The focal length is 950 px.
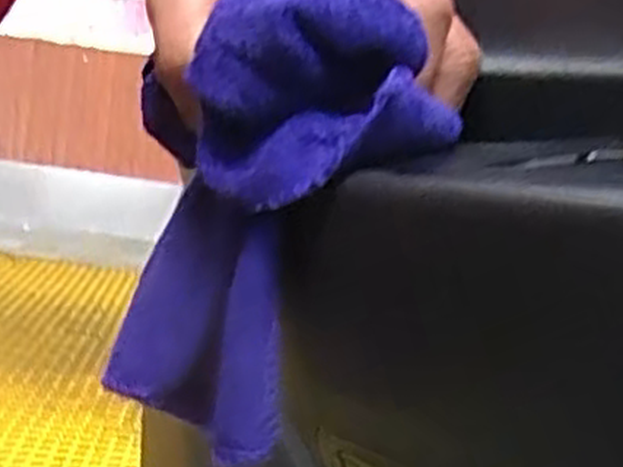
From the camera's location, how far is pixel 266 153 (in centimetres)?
26.6

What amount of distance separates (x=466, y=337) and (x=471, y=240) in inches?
1.44

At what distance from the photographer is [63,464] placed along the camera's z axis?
2041mm

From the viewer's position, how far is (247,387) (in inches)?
10.55

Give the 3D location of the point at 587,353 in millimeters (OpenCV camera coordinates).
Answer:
(89, 39, 316)

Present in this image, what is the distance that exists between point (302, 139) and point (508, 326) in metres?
0.122

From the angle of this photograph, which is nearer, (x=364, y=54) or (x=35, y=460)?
(x=364, y=54)

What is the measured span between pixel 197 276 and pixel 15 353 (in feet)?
8.584

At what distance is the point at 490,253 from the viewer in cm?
35.1

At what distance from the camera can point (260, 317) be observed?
26.8 centimetres

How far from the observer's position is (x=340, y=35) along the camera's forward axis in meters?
0.263

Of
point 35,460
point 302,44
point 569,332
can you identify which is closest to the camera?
point 302,44

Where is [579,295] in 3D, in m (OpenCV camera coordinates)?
(0.087, 0.020, 0.318)

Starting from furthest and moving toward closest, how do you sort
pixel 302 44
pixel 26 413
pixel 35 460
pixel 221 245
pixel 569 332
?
pixel 26 413 → pixel 35 460 → pixel 569 332 → pixel 221 245 → pixel 302 44

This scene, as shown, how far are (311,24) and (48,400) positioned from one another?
2.278 meters

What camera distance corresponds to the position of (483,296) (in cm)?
35.3

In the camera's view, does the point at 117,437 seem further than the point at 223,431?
Yes

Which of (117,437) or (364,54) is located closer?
(364,54)

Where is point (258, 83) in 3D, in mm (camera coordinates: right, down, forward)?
(-15, -41, 264)

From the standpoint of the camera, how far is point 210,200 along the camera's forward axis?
0.291 meters

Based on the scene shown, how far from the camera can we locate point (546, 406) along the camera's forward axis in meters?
0.331

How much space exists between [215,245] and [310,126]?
0.050 m

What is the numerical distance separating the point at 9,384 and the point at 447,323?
2310 mm
